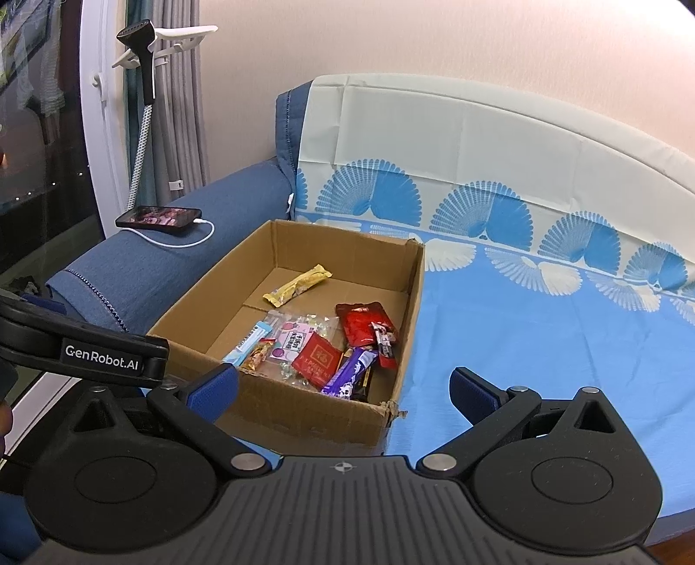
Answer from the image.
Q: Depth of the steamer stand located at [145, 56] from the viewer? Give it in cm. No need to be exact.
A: 59 centimeters.
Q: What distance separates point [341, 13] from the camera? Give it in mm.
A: 726 millimeters.
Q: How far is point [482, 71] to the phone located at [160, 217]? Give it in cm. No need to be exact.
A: 90 centimeters.
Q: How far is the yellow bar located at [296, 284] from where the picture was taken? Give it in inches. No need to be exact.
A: 22 inches.
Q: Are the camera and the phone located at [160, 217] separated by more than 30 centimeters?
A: Yes.
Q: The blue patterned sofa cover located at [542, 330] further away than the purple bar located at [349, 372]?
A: Yes.
